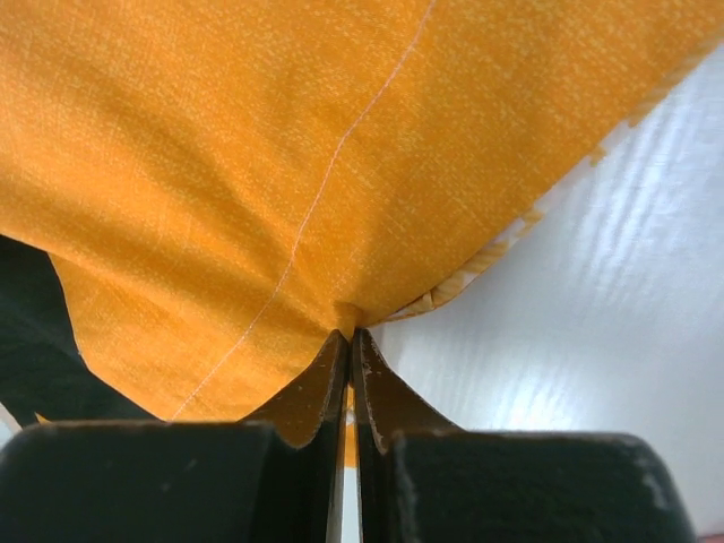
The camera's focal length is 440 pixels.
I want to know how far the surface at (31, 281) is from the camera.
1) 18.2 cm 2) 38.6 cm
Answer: 1)
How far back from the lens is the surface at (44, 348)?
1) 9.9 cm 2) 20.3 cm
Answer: 2)
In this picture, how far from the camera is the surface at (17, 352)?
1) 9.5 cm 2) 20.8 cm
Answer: 2)
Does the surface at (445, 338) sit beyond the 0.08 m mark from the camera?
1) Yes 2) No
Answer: 1)
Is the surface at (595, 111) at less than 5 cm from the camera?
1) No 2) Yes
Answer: 1)
